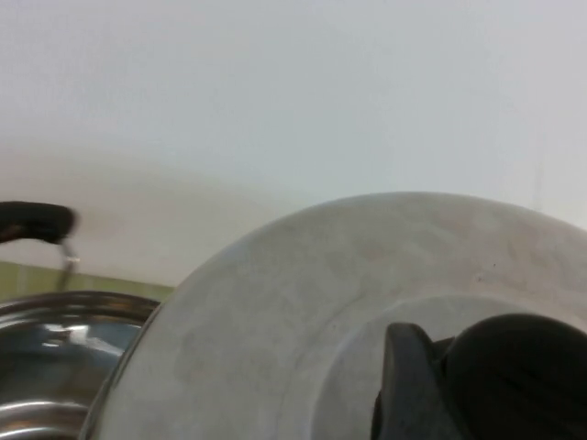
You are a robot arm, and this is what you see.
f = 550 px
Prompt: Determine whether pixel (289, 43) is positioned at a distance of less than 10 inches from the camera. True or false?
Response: false

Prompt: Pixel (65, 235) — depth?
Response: 45.5 centimetres

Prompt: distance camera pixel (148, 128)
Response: 39.3 centimetres

